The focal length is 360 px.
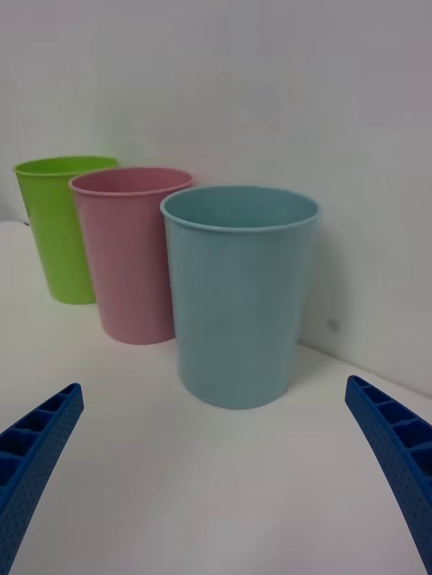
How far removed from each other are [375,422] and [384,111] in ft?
1.129

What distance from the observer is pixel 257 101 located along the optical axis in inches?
16.70

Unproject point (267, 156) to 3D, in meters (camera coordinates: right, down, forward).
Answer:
(0.070, -0.168, 0.444)

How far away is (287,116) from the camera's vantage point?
409 millimetres

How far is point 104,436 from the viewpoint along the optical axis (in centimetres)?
38.3

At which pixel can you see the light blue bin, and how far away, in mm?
[238, 305], 344 mm

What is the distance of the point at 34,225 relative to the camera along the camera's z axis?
56.9 centimetres

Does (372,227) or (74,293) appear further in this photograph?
(74,293)

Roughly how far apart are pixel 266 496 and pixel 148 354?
250 millimetres

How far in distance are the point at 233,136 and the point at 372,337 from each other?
1.039 feet

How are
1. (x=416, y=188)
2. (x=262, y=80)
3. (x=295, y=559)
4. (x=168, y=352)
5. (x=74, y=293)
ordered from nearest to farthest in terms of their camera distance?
(x=295, y=559)
(x=416, y=188)
(x=262, y=80)
(x=168, y=352)
(x=74, y=293)

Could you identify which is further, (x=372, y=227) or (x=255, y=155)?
(x=255, y=155)

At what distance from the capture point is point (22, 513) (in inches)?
3.60

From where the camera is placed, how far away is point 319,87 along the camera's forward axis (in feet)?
1.235

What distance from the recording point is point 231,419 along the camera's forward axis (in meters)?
0.403

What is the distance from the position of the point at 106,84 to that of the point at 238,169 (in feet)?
0.929

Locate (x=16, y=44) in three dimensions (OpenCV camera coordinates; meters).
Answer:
(-0.378, -0.476, 0.676)

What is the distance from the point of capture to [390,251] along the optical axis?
397 millimetres
